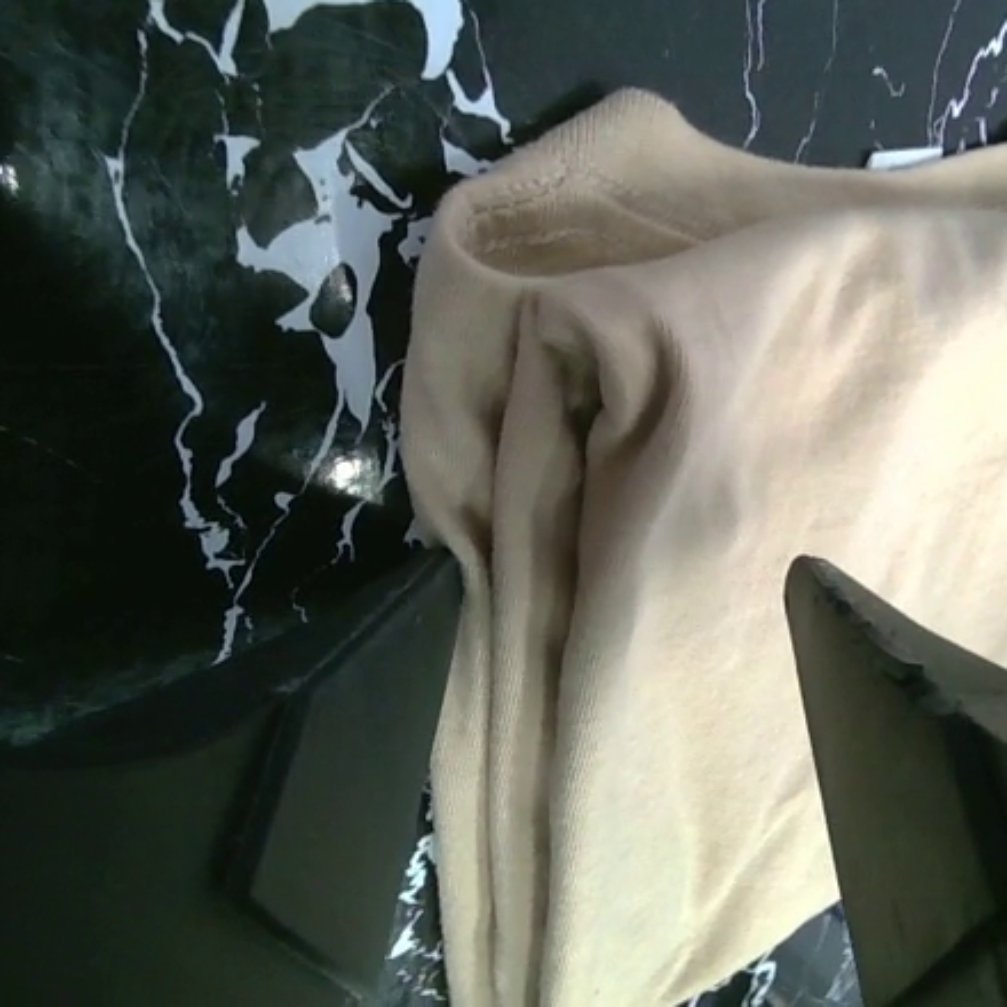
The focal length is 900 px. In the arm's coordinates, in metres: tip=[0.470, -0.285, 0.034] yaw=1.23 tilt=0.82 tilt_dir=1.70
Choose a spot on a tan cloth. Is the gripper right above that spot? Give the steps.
Tan cloth: at (701, 365)
Spot straight below the gripper: (614, 581)
Gap right in the picture ≈ 0.008 m
Gap up in the picture ≈ 0.041 m
Picture right, in the arm's axes = (cos(yaw), sin(yaw)) = (cos(1.23), sin(1.23)) = (0.334, 0.942)
Picture up, in the arm's axes = (-sin(yaw), cos(yaw)) = (-0.942, 0.334)
Move = gap right · picture right + gap up · picture up = 0.008 · (0.334, 0.942) + 0.041 · (-0.942, 0.334) = (-0.036, 0.021) m
Goal = tip + move = (0.470, -0.285) + (-0.036, 0.021) = (0.434, -0.264) m
Distance to move = √((-0.036)² + 0.021²) = 0.042 m
Lined up (within 0.02 m)? 0.042 ≥ 0.02, so no
